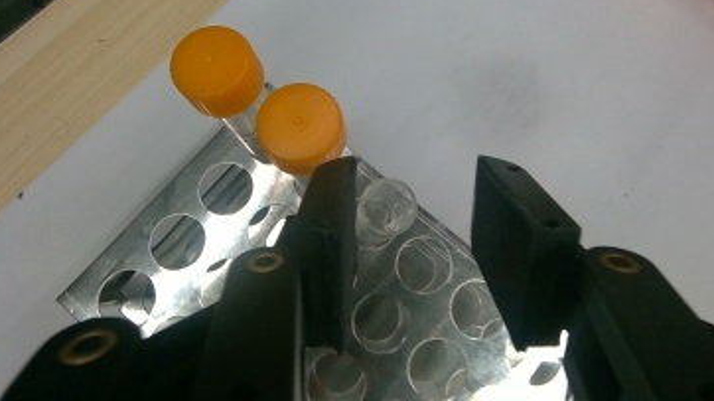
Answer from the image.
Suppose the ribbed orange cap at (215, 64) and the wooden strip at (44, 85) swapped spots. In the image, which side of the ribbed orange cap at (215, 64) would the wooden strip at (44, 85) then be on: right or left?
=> Right.
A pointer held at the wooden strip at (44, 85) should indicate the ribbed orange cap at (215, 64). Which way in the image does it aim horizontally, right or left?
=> Right.
